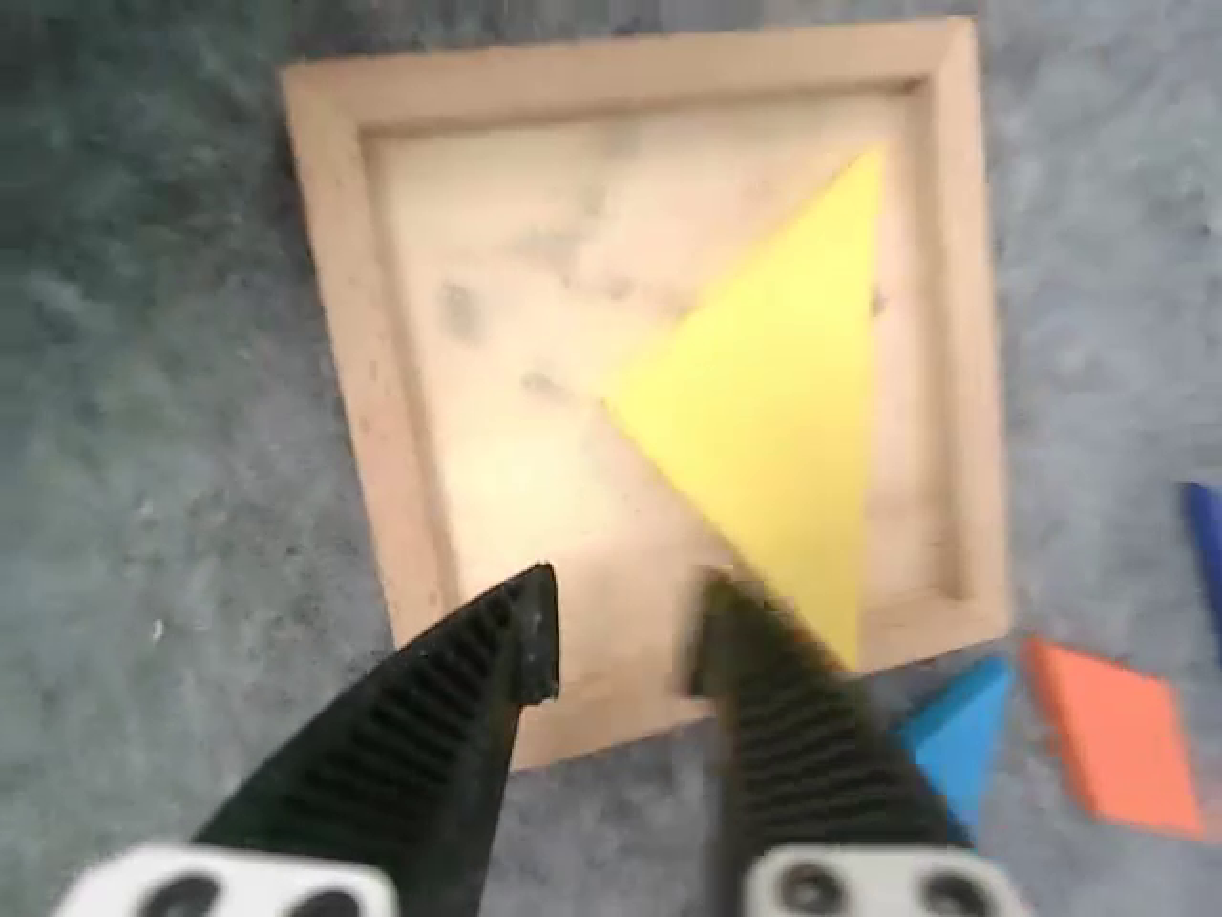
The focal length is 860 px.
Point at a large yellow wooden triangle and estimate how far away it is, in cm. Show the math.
Location: (774, 440)
Opposite edges: (604, 401), (871, 411)
Apparent span = sqrt((871 - 604)^2 + (411 - 401)^2) = 267 px
Actual span: about 5.2 cm
Depth = focal length * actual span / apparent span = 860 * 5.2 / 267 = 16.7 cm
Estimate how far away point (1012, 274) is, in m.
0.178
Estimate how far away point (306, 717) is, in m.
0.152
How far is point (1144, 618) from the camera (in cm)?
20.0
